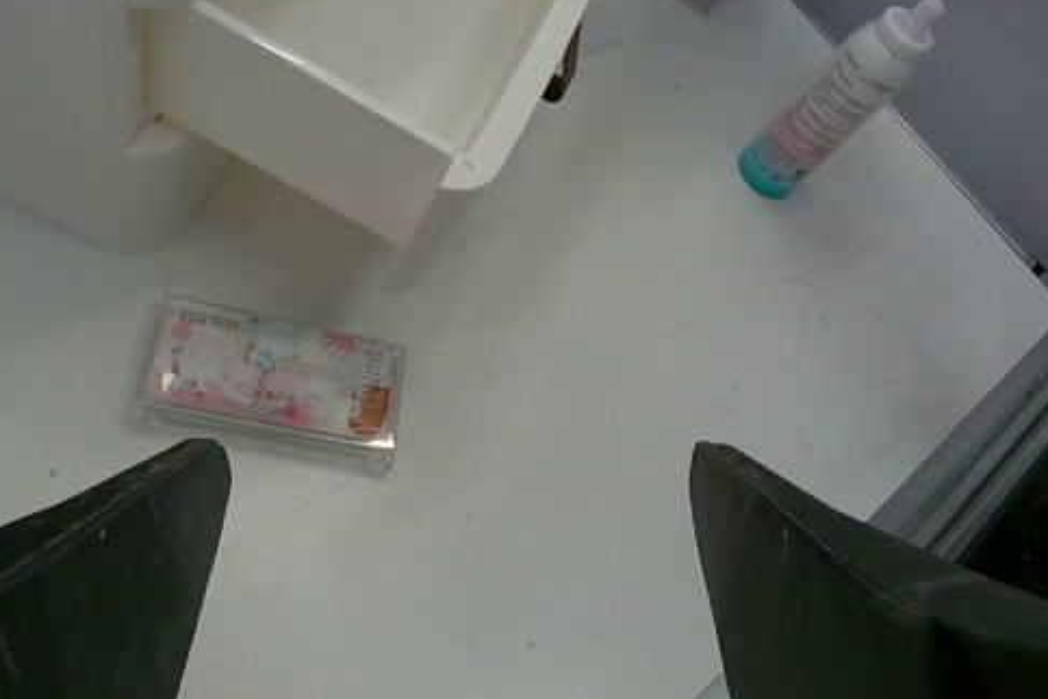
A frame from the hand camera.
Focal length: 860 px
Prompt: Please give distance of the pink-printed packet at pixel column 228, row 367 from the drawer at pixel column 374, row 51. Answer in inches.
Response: 6.4 inches

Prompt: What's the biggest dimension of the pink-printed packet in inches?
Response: 4.5 inches

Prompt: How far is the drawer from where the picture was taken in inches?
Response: 15.8 inches

